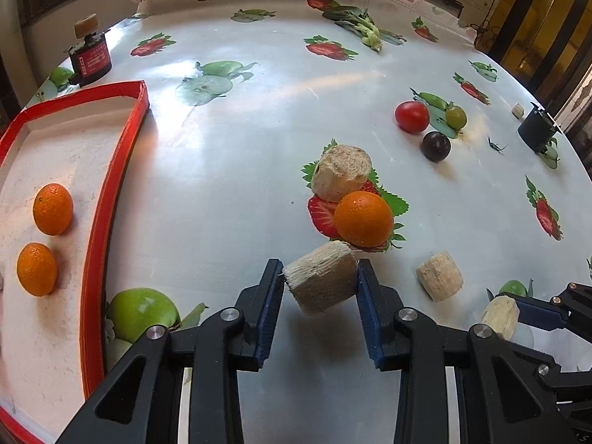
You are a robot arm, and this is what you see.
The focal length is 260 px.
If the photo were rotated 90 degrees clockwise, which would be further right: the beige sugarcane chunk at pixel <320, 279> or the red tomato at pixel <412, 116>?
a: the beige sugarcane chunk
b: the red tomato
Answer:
b: the red tomato
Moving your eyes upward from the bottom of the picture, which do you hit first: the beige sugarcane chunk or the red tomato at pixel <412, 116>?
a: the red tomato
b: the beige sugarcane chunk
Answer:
b: the beige sugarcane chunk
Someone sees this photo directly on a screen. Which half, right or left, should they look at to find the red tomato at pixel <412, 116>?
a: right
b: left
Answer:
a: right
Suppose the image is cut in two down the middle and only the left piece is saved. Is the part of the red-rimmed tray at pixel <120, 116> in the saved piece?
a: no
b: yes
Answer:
b: yes
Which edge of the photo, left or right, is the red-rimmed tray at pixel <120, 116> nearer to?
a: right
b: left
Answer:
b: left
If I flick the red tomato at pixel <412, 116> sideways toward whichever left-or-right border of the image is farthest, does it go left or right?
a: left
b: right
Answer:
a: left
